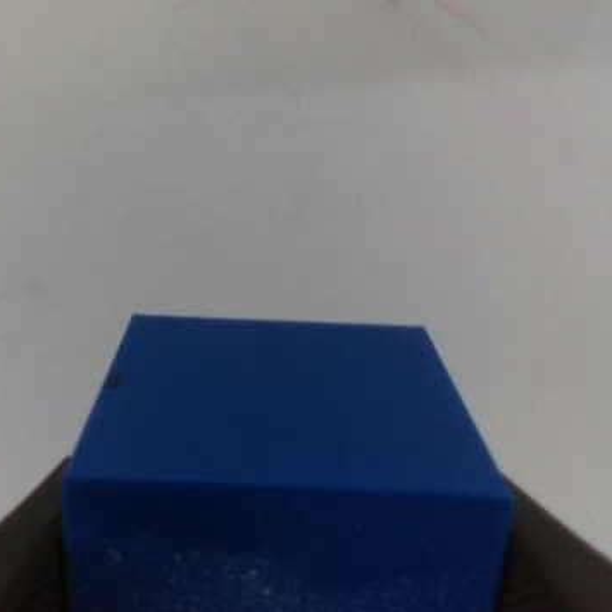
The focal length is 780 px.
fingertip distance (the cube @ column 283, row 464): 1.0 in
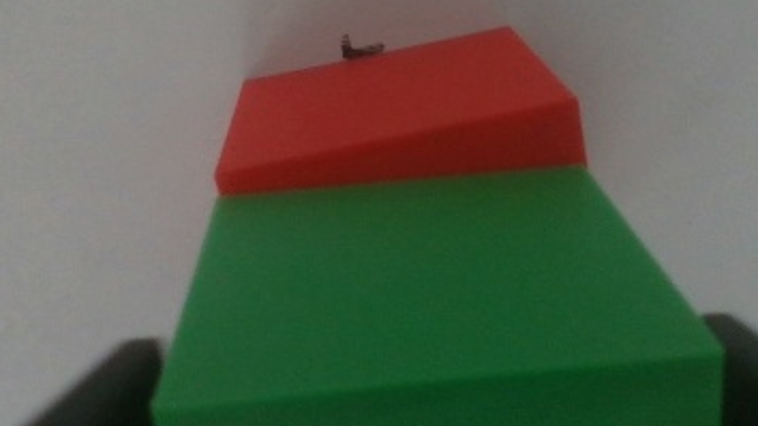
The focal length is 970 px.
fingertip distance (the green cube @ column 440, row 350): 1.1 in
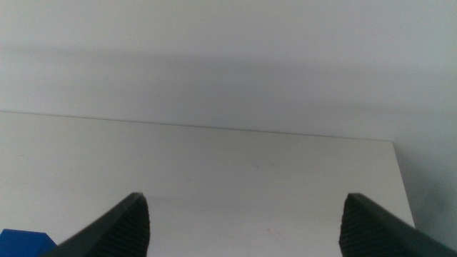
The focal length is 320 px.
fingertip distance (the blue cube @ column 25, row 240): 13.6 in
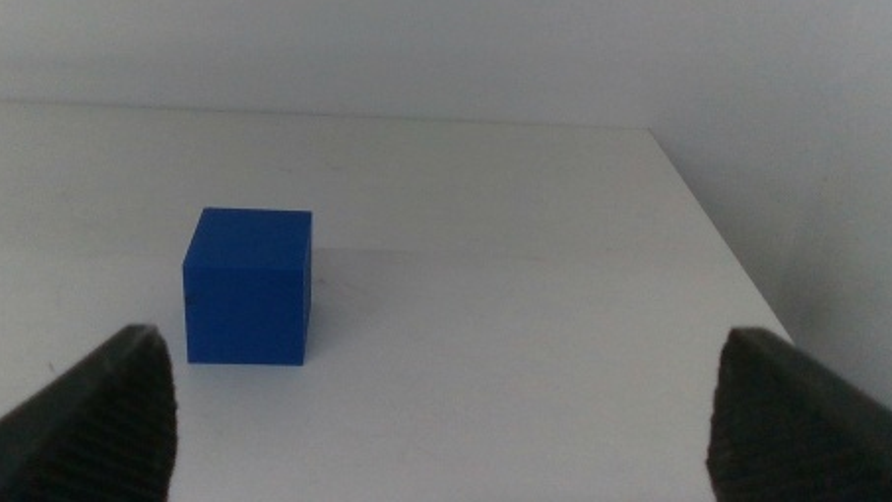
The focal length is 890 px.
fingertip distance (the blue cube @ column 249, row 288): 10.4 in
